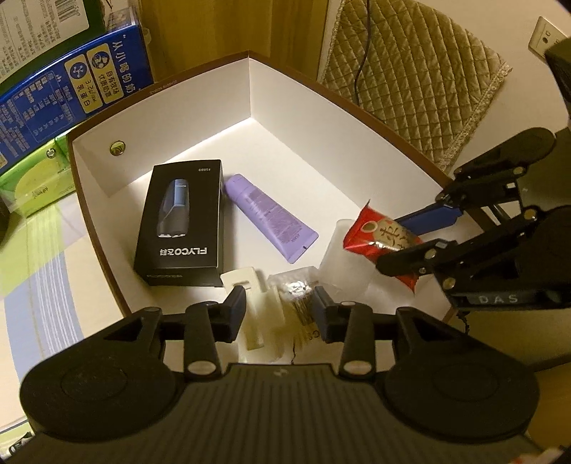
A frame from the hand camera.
real distance the point at x=82, y=162 to the point at x=262, y=88 ... 0.243 m
the point at x=95, y=59 vs the point at x=262, y=88 nearer ... The point at x=95, y=59
the point at x=376, y=137 z distance from camera ... 0.229 m
further back: the point at x=82, y=162 or the point at x=342, y=321 ... The point at x=82, y=162
estimated 3D distance, the point at x=342, y=321 to the point at x=67, y=128 ... 0.357 m
the point at x=376, y=137 → the point at x=115, y=65 length ... 0.293 m
measured depth of the point at x=67, y=128 ... 0.234 m
